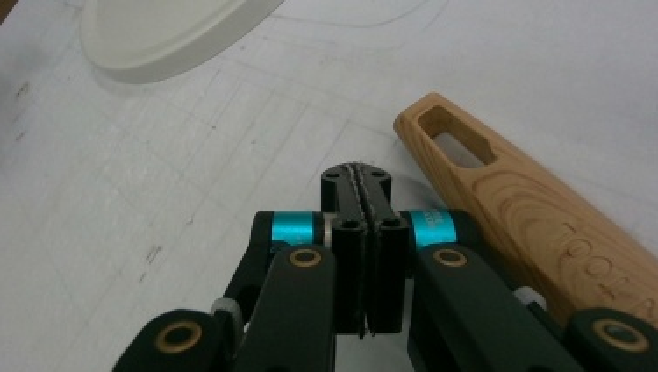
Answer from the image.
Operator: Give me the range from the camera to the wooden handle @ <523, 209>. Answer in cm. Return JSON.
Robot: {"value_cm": 7.6}
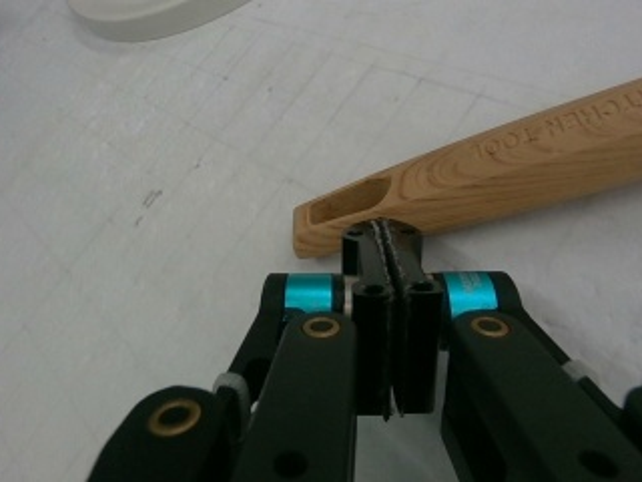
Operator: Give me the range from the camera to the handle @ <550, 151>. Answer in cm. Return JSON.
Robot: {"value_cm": 9.2}
